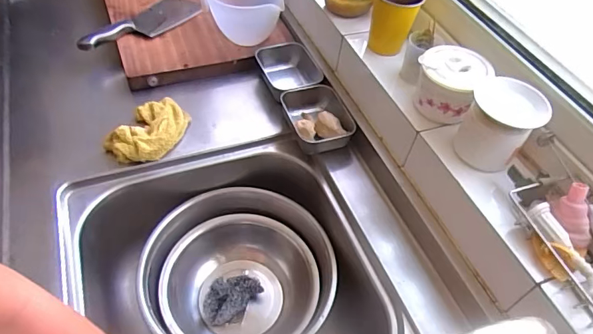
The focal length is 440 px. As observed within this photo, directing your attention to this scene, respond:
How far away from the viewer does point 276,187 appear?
80.7 centimetres

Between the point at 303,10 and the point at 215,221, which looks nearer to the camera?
the point at 215,221

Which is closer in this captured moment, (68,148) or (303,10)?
(68,148)

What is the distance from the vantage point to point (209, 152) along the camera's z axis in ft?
2.502

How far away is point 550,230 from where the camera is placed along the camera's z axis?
0.501 meters

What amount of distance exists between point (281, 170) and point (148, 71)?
12.52 inches

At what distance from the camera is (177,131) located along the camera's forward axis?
757mm

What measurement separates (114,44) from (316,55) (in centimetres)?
40.1

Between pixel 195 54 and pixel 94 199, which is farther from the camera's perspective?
pixel 195 54

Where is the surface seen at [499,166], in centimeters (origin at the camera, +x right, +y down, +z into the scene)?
(26.9, -0.1, 58.5)

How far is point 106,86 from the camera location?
89.2 centimetres

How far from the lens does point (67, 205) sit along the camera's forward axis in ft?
2.228

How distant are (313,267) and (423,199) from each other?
22.8 cm

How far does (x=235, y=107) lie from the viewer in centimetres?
84.9

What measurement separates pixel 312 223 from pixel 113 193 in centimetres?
33.4

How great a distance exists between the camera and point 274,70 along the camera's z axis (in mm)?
914

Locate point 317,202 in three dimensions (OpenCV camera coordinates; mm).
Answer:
(37, 63, 778)

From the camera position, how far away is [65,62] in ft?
2.961

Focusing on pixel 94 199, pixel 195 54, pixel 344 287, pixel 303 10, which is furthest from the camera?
pixel 303 10

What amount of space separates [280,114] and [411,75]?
0.264 m

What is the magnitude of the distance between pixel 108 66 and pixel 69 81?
0.081 meters

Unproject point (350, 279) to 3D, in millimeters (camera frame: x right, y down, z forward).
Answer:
(94, 195, 770)

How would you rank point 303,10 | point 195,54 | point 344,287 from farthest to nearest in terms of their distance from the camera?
point 303,10 > point 195,54 > point 344,287
